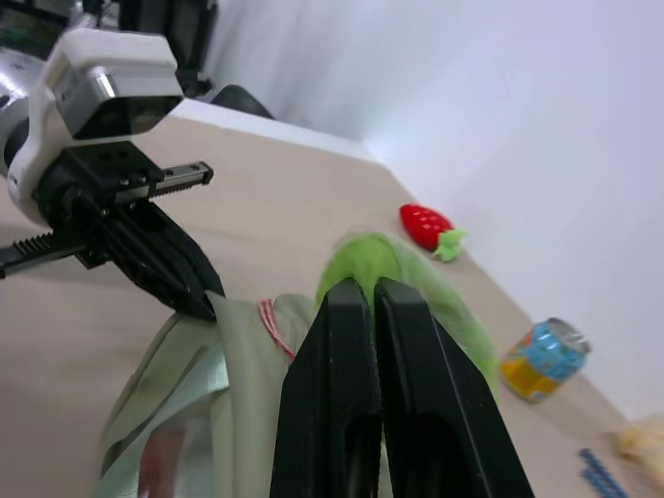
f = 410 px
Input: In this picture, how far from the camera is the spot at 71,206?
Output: 19.2 cm
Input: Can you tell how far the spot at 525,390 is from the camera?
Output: 45.5 cm
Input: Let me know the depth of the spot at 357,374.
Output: 6.3 cm
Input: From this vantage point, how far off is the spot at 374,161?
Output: 91.3 cm
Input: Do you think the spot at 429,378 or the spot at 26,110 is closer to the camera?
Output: the spot at 429,378
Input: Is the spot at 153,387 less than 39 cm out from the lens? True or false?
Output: true
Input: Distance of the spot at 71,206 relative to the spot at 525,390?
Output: 46.7 cm
